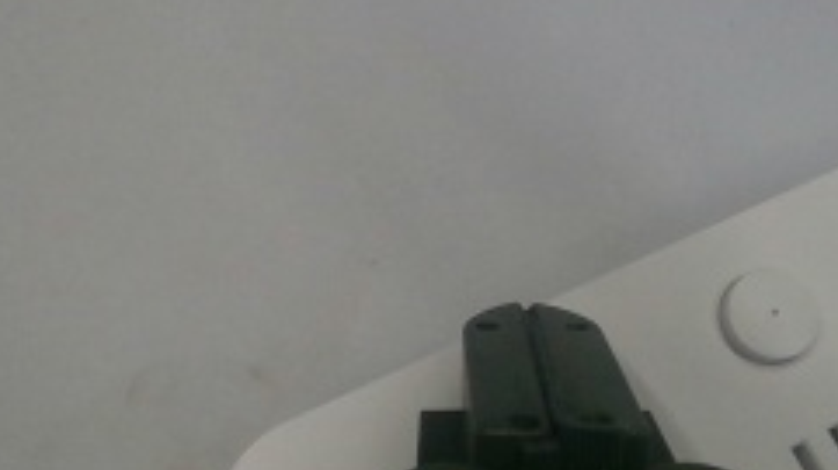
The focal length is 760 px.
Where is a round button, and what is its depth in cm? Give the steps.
Position in the image: (766, 311)
Opposite edges: (734, 284), (803, 353)
Apparent span = sqrt((803 - 734)**2 + (353 - 284)**2) = 98 px
Physical span ~ 1.4 cm
Distance from the camera = focal length * physical span / apparent span = 760 * 1.4 / 98 = 10.9 cm
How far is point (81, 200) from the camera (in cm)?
15.3
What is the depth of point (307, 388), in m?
0.143
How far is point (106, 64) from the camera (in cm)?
16.2
